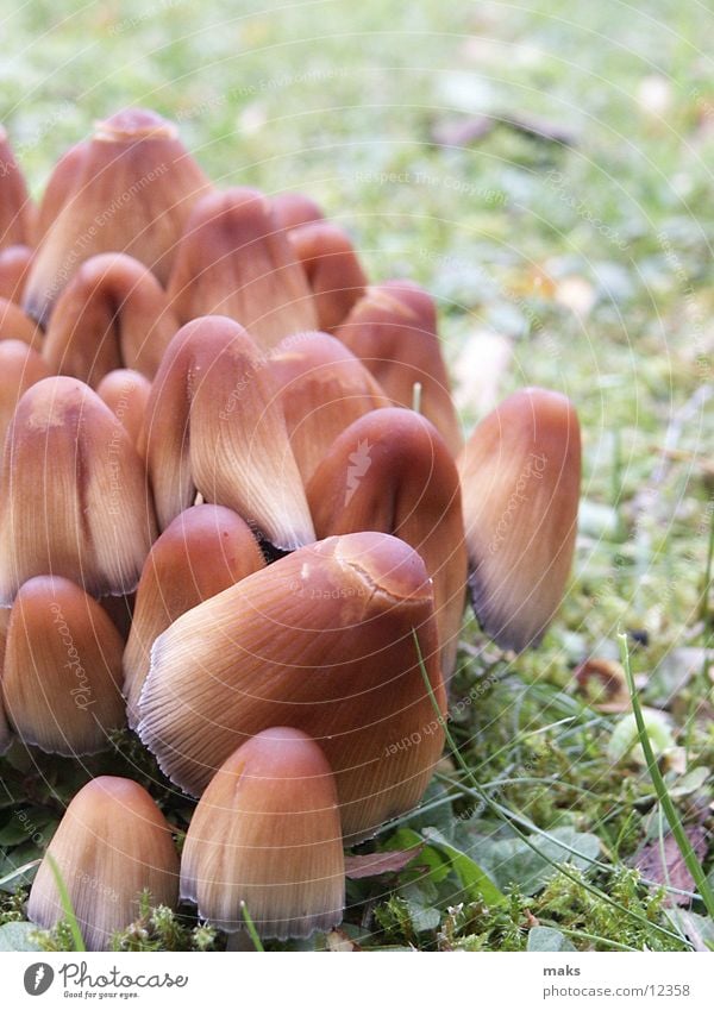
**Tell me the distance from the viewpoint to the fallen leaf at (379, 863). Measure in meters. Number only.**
0.230

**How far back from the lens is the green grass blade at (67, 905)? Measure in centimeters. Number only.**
21.1

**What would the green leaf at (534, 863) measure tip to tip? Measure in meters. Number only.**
0.015

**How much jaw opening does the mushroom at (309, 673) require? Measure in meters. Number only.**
0.036

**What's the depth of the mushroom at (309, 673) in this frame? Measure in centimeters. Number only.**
21.5

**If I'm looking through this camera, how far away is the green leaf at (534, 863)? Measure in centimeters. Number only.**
24.2

